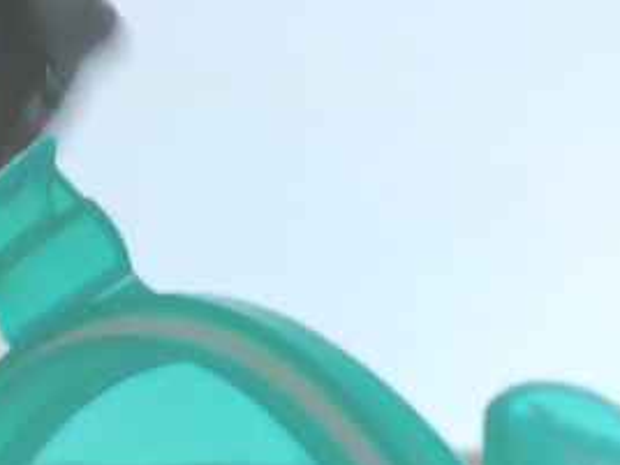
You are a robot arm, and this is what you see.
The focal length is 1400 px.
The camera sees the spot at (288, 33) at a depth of 71cm.
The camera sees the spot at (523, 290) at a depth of 79cm.
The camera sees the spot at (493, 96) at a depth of 71cm.
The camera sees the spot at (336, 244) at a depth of 79cm.
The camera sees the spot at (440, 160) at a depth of 74cm.
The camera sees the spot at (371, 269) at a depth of 80cm.
